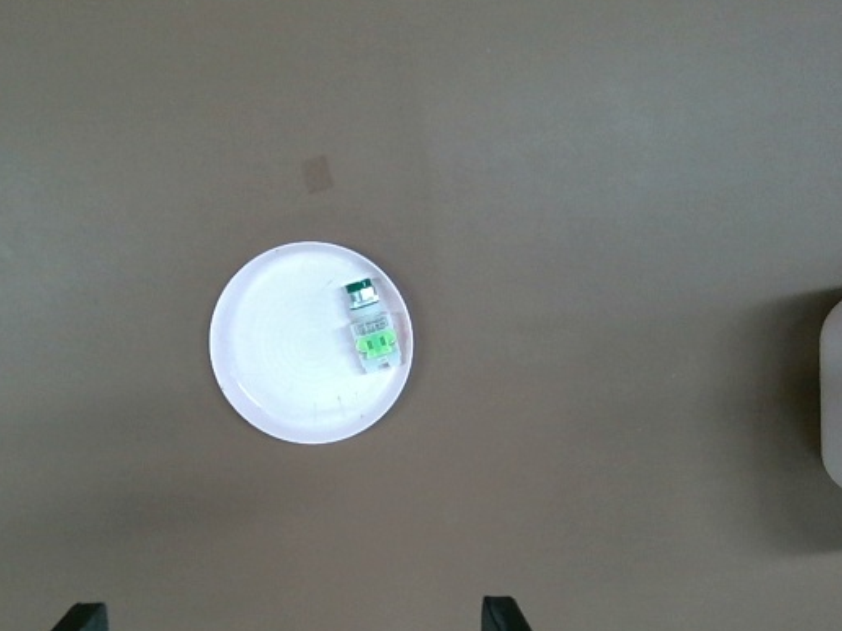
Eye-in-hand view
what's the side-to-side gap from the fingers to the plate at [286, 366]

4.0cm to the left, approximately.

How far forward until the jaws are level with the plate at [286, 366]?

The plate at [286, 366] is 42.8cm ahead.

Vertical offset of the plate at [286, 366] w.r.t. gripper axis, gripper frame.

Looks like 3.2cm up.

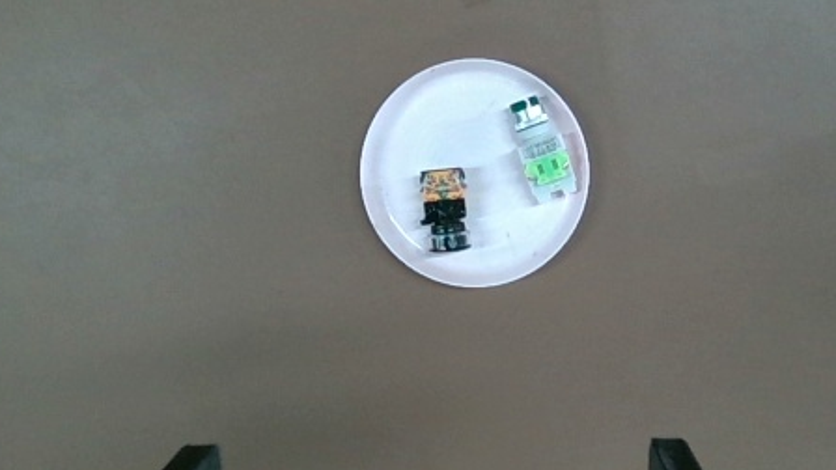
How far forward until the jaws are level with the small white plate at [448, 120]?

The small white plate at [448, 120] is 43.7cm ahead.

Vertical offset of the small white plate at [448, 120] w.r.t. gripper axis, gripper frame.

Looks like 7.7cm up.

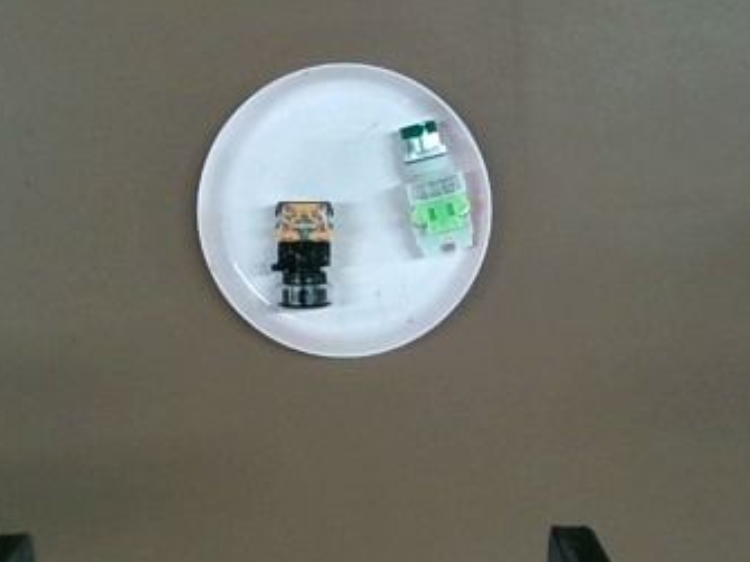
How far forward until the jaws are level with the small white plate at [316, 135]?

The small white plate at [316, 135] is 39.7cm ahead.

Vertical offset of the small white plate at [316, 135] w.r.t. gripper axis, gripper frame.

Looks like 8.3cm up.

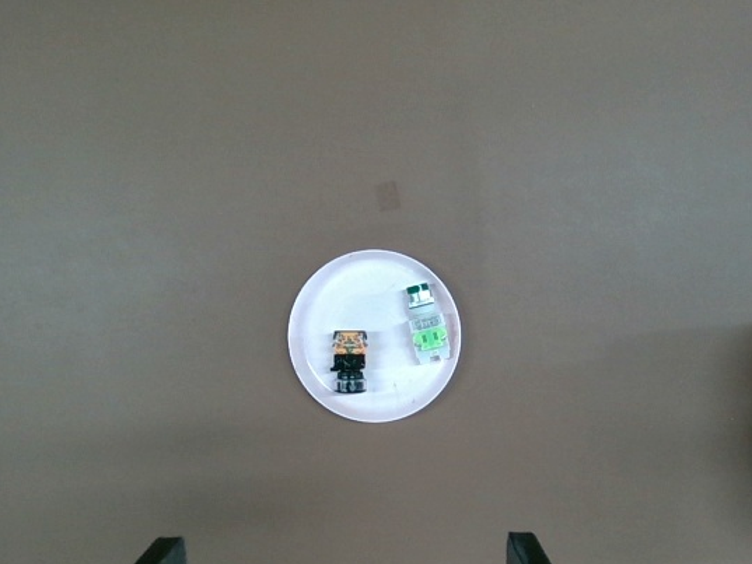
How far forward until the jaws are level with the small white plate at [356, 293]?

The small white plate at [356, 293] is 43.3cm ahead.

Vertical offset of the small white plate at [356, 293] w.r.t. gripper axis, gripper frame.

Looks like 7.7cm up.

